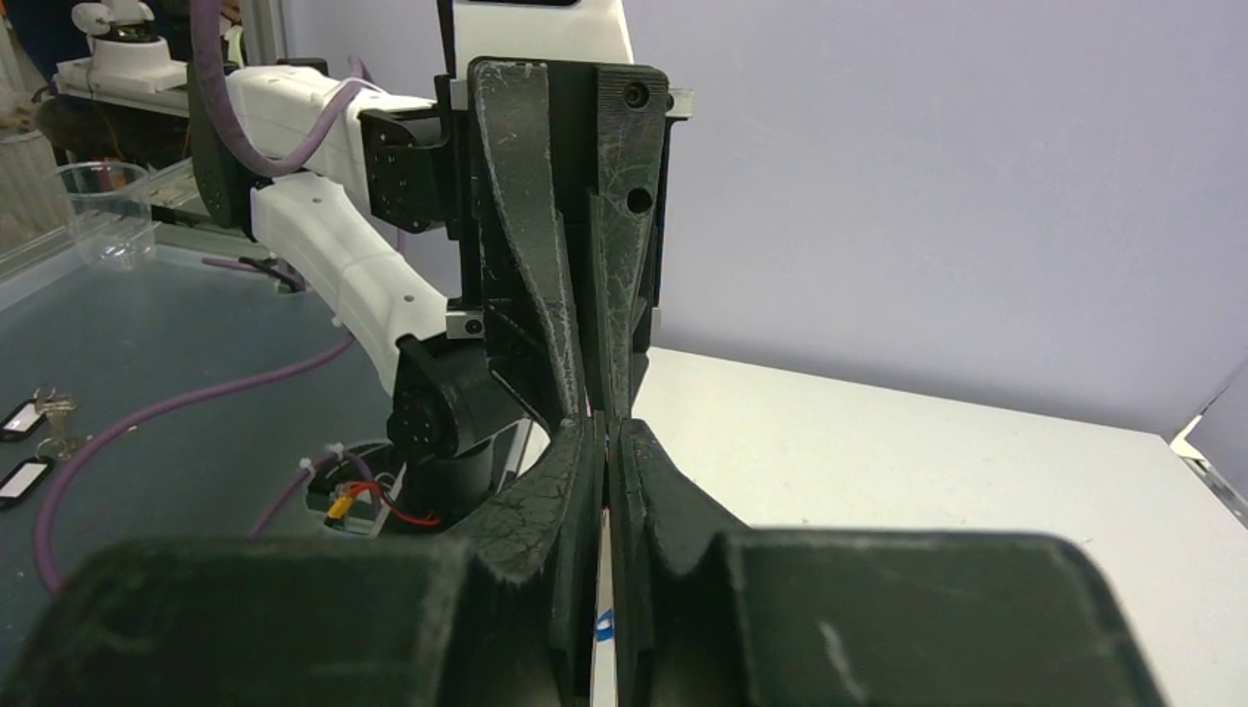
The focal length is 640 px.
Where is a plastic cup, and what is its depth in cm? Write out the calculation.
Position in the image: (111, 227)
Endpoints: (97, 163), (108, 267)
Size in the image = √((108 − 97)² + (267 − 163)²) = 105 px
True size ≈ 10.9 cm
Distance from the camera = focal length × true size ÷ size in the image = 640 × 10.9 ÷ 105 = 66.4 cm
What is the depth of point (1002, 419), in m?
0.709
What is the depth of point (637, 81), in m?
0.192
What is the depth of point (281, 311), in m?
0.656
